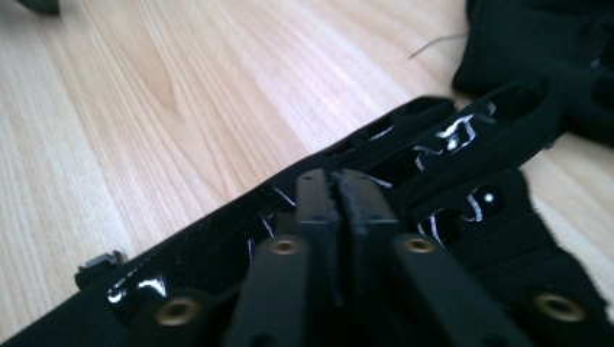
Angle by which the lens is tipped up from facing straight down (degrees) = 25
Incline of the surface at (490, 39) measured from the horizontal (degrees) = 4
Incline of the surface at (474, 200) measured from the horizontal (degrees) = 10
